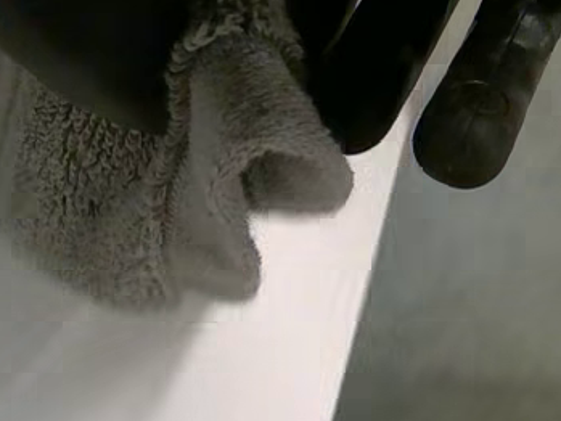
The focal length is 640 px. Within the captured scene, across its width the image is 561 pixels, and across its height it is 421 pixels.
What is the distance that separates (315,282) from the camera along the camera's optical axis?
0.36 meters

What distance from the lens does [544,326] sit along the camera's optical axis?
2.482 ft

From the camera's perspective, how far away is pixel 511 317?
761mm

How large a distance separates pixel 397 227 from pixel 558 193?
0.17 metres

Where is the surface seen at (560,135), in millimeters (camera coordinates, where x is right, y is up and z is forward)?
(277, 74, 632)

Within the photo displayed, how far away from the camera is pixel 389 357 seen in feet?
2.77

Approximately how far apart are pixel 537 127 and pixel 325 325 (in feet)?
1.28

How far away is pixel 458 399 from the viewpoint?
851 mm

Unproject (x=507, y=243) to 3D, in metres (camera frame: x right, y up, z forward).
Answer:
(0.251, -0.036, 0.711)

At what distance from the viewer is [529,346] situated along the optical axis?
2.549ft

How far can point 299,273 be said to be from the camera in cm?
34.8

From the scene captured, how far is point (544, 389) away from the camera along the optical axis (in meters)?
0.81

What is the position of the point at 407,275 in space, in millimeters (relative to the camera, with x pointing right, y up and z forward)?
(152, -78, 769)

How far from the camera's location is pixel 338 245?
394 mm
